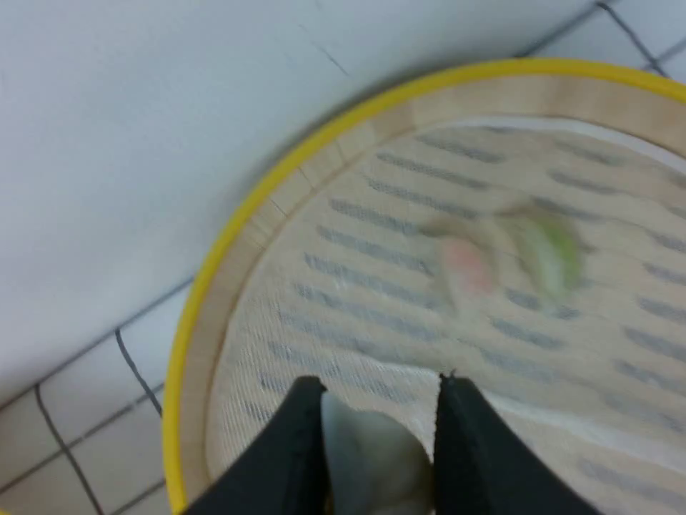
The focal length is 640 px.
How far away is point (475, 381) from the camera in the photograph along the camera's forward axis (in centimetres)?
25.5

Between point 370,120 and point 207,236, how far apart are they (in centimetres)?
9.4

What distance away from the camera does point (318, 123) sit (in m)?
0.278

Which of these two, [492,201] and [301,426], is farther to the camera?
[492,201]

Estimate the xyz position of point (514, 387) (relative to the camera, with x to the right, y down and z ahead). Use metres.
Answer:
(0.068, 0.051, 0.252)

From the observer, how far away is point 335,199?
282mm

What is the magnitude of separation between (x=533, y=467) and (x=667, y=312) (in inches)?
7.81

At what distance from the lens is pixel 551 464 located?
243 millimetres

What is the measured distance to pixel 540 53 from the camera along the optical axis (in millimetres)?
346

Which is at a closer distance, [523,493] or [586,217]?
[523,493]

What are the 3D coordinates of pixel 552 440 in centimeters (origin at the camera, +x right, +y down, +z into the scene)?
(8.1, 7.0, 24.6)

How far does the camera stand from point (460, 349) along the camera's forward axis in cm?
25.6

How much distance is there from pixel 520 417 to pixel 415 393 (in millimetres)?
42

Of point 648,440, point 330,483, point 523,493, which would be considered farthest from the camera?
point 648,440

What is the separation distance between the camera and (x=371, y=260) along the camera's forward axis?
0.271 meters

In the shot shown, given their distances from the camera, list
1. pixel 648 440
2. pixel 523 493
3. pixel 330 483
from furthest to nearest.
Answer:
pixel 648 440 → pixel 330 483 → pixel 523 493

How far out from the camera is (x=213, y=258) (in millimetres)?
268

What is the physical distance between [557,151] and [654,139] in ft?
0.124

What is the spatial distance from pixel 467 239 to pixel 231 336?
0.108 meters

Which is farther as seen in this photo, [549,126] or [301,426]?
[549,126]

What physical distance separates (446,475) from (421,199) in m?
0.180

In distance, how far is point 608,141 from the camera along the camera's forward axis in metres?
0.269

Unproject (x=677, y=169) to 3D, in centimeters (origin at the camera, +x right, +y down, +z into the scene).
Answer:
(13.7, -3.6, 26.1)
